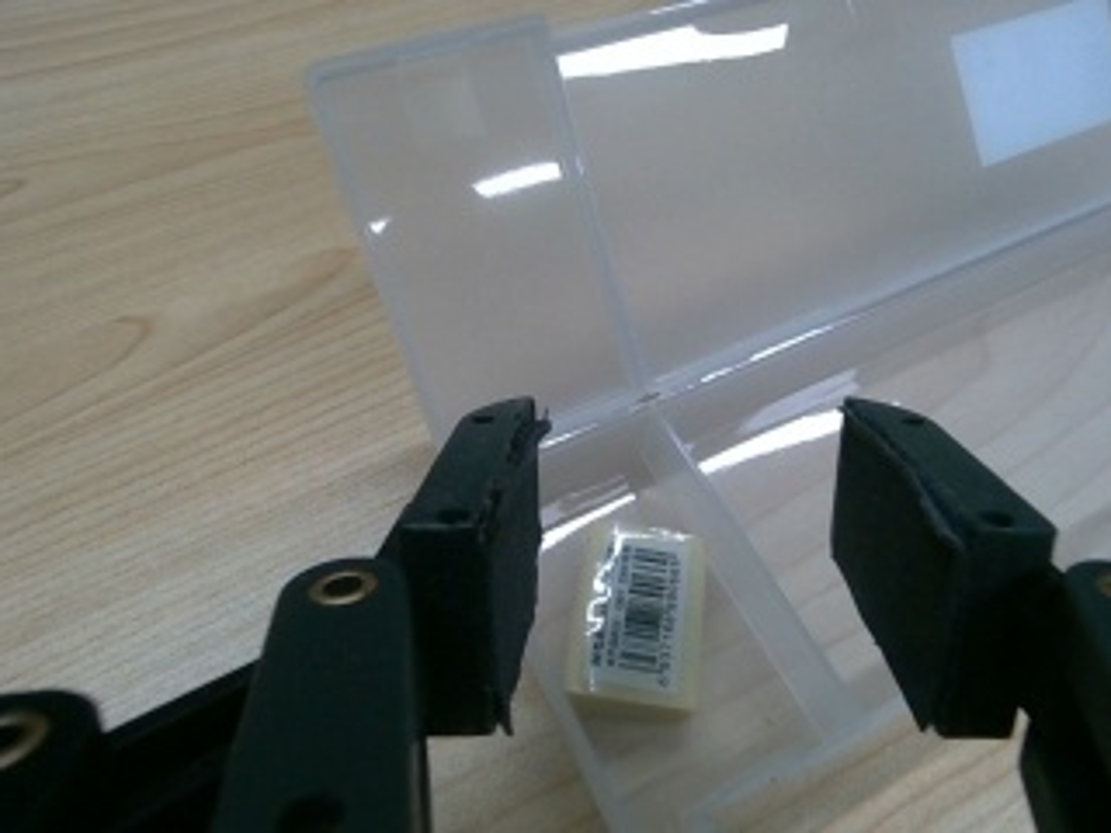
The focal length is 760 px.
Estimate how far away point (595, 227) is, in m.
0.143
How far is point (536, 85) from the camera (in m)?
0.133
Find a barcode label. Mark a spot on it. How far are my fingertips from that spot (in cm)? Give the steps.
Where the fingertips would meet: at (679, 466), depth ≈ 11.4 cm
Barcode label: at (637, 612), depth ≈ 13.7 cm
Ahead = object depth − fingertip depth = 13.7 − 11.4 = 2.3 cm
Right of the fingertips ≈ -0.6 cm
Down from the fingertips ≈ 2.8 cm
Distance = √(ahead² + right² + down²) = √(2.3² + (-0.6)² + 2.8²) = 3.7 cm
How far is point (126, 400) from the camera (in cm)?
16.6
